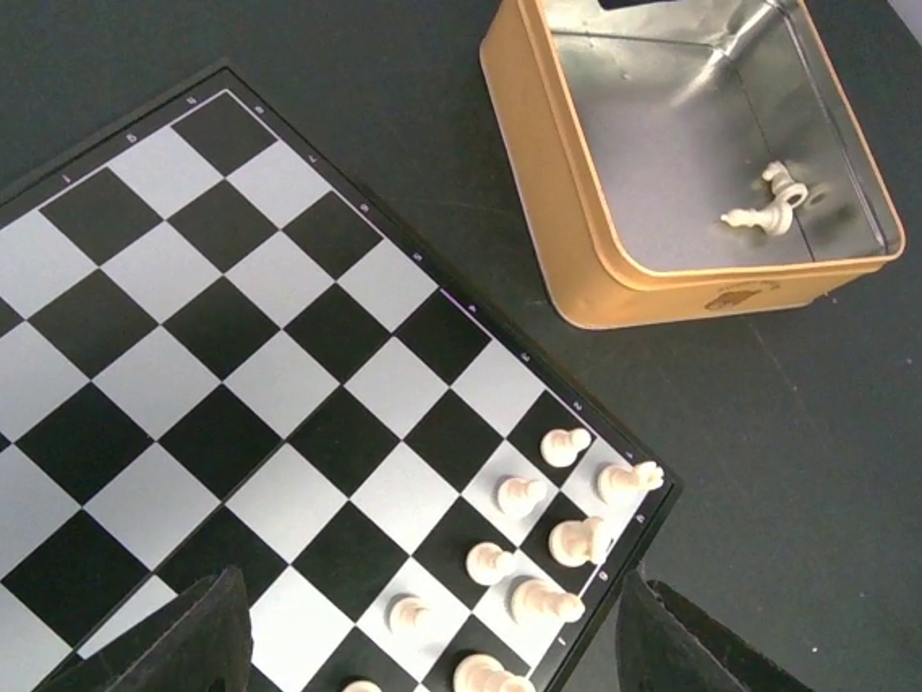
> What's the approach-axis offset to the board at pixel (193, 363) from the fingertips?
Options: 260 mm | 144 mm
144 mm
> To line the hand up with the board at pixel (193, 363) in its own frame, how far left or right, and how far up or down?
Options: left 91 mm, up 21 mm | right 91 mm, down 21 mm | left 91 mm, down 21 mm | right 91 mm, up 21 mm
left 91 mm, down 21 mm
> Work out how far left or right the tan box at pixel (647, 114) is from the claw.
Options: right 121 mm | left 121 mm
right 121 mm
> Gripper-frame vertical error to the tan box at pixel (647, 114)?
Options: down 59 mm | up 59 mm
up 59 mm
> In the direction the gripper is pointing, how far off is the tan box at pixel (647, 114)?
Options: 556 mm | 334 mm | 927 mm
334 mm
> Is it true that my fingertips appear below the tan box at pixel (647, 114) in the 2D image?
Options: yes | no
yes
